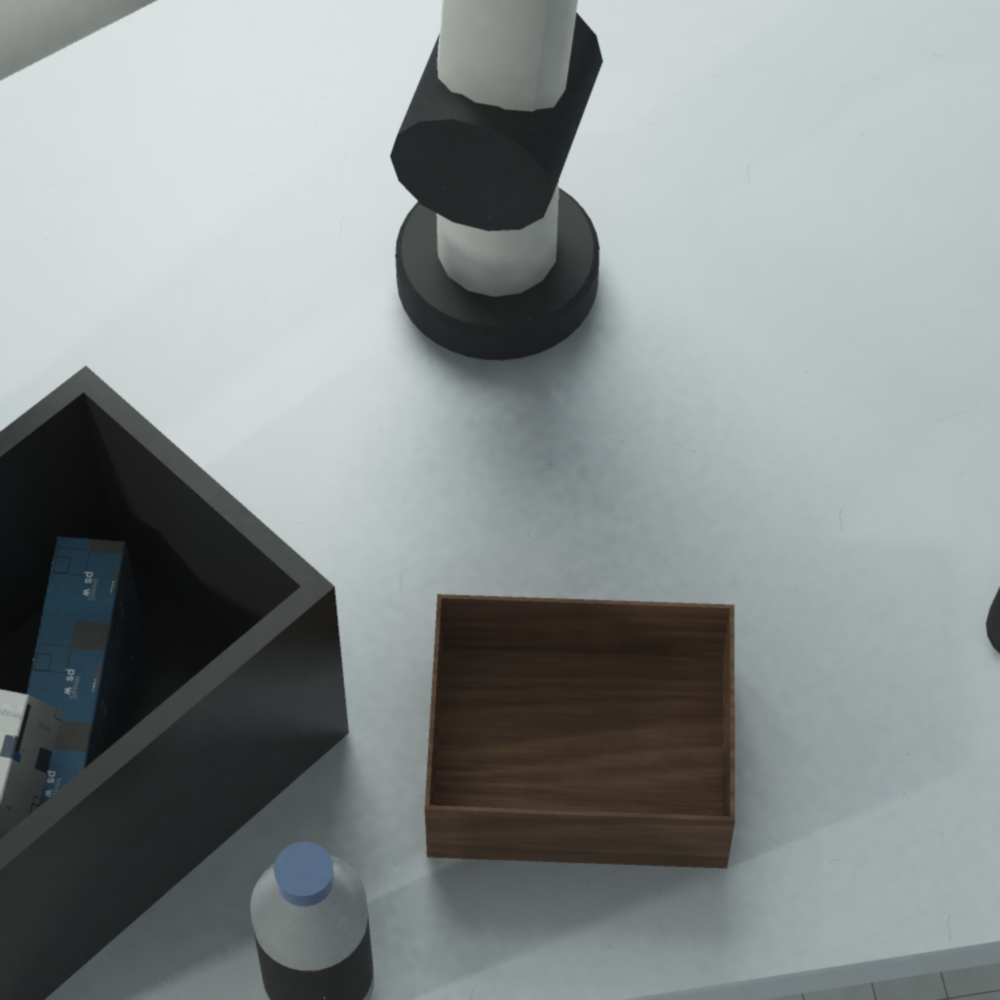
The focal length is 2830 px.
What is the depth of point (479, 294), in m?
1.757
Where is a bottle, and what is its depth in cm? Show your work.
Position in the image: (312, 928)
Opposite edges: (253, 928), (368, 917)
Size in pixels = √((368 − 253)² + (928 − 917)²) = 116 px
Actual size ≈ 6.0 cm
Depth = focal length × actual size ÷ size in pixels = 2830 × 6.0 ÷ 116 = 146.4 cm
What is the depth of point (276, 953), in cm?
145.7
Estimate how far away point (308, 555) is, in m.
1.699
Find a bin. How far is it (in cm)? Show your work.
Position in the image: (582, 731)
Opposite edges: (429, 725), (734, 736)
Size in pixels = √((734 − 429)² + (736 − 725)²) = 305 px
Actual size ≈ 17.3 cm
Depth = focal length × actual size ÷ size in pixels = 2830 × 17.3 ÷ 305 = 160.5 cm
